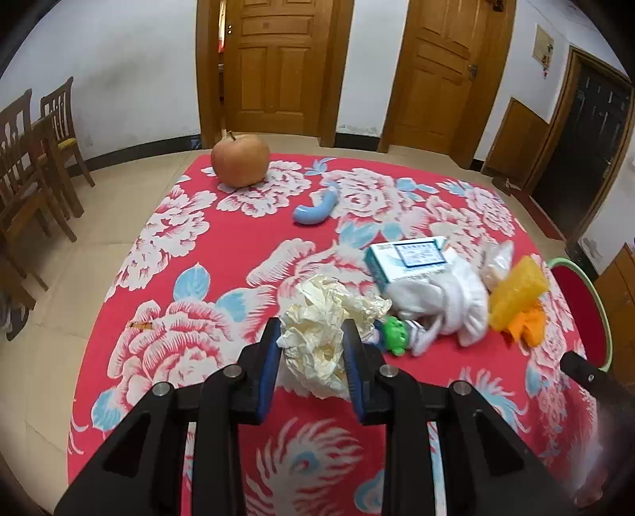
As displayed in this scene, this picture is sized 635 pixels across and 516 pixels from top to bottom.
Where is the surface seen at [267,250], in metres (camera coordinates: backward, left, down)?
(-0.215, 0.042, -0.011)

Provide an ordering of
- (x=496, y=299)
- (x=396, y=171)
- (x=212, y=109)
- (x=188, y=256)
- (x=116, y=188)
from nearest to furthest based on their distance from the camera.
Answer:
(x=496, y=299) → (x=188, y=256) → (x=396, y=171) → (x=116, y=188) → (x=212, y=109)

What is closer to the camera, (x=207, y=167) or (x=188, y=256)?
(x=188, y=256)

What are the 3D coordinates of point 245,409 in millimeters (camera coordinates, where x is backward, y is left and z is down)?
(-60, 20, 43)

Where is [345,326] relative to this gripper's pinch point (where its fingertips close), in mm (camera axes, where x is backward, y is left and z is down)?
(24, -14, -6)

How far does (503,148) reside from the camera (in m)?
1.637

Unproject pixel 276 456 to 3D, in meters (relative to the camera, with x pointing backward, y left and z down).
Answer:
(-0.108, 0.023, 0.113)

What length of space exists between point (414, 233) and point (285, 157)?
0.218m

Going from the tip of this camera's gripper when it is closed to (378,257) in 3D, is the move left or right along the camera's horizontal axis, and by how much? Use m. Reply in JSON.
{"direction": "right", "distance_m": 0.052}

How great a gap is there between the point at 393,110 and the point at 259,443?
6.369ft

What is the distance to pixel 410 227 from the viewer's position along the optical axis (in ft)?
0.840

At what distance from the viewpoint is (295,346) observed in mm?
104

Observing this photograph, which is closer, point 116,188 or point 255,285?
point 255,285

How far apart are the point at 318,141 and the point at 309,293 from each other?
186.1 centimetres

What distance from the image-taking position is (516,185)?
76.59 inches

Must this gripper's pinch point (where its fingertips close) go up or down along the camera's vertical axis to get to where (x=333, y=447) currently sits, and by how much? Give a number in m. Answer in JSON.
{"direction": "down", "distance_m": 0.075}

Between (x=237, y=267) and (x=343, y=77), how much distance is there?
166.1 centimetres

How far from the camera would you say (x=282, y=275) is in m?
0.198

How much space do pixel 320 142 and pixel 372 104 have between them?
49.7 centimetres

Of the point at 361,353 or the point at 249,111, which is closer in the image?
the point at 361,353

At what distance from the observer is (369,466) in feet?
0.349

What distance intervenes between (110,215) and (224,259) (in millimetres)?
1401

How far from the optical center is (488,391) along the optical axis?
0.138 metres

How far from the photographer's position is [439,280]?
152 mm

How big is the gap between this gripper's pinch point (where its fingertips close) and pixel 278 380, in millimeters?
48

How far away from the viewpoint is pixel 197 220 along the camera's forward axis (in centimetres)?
23.4

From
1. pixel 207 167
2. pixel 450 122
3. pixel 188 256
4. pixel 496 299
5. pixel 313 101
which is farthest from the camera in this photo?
pixel 450 122
